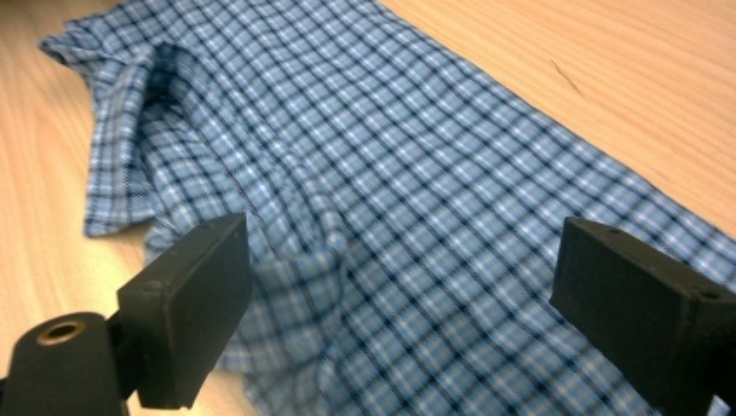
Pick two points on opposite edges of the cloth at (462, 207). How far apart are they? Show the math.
Physical span ≈ 22.5 cm
Opposite edges: (87, 207), (681, 207)
Span in the image = 681 − 87 = 594 px
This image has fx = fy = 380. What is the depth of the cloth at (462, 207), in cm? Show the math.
Depth = focal length × physical span / span in the image = 380 × 22.5 / 594 = 14.4 cm
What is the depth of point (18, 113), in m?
0.187
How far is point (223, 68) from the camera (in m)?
0.189
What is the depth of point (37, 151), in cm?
17.3
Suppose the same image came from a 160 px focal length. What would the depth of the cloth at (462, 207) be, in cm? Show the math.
Depth = focal length × physical span / span in the image = 160 × 22.5 / 594 = 6.1 cm
